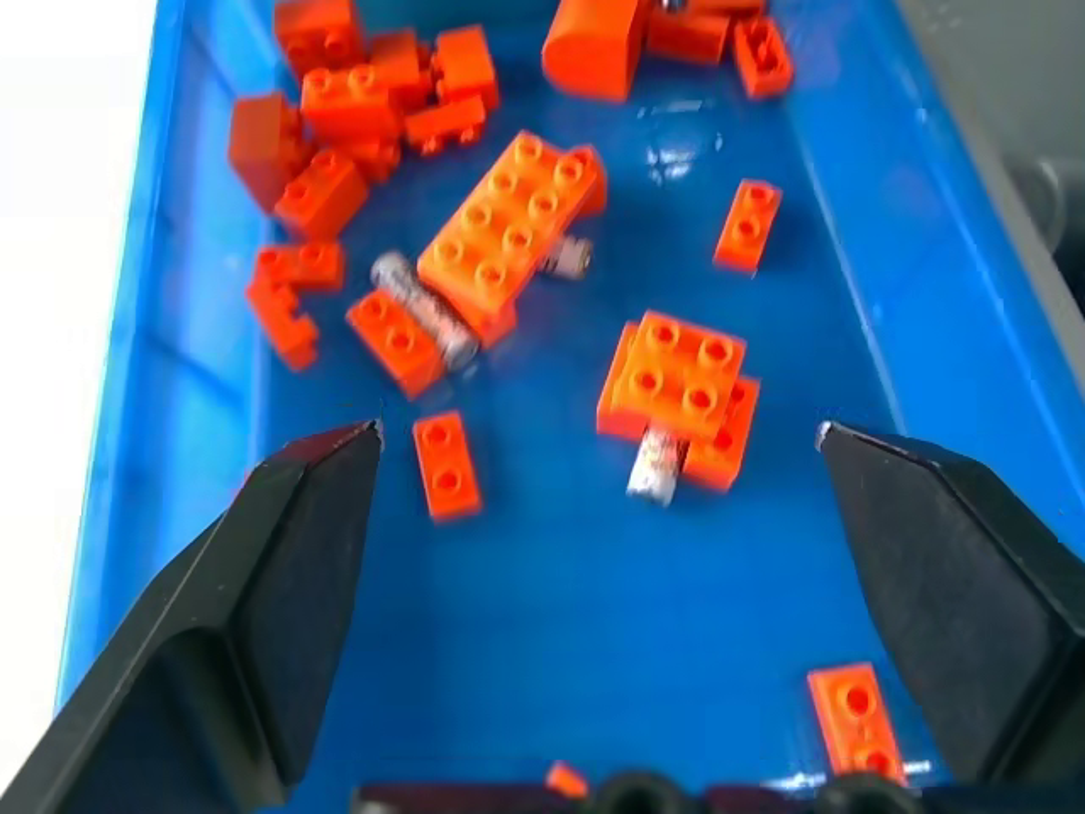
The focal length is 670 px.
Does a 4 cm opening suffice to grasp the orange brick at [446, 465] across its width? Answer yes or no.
yes
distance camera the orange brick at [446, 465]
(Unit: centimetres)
The orange brick at [446, 465] sits about 20.1 cm away.
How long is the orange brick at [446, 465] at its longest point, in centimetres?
Probably 3.1 cm.
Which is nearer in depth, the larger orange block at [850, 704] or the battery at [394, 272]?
The larger orange block is nearer.
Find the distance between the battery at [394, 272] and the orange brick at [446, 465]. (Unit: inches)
It comes to 2.7 in.
